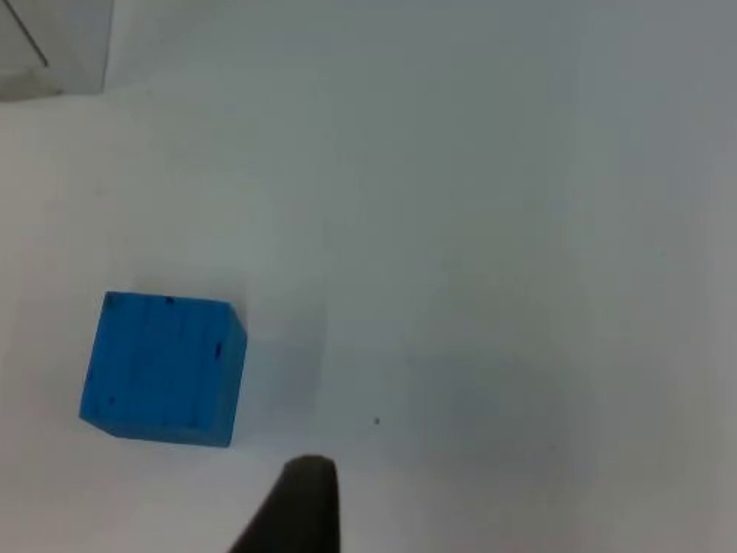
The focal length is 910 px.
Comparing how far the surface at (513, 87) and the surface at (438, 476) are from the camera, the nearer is the surface at (438, 476).
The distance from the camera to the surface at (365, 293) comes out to 0.41 meters.
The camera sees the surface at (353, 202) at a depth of 0.43 meters.
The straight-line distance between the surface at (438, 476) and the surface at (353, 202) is 0.13 meters.
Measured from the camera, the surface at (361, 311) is 0.41 meters away.
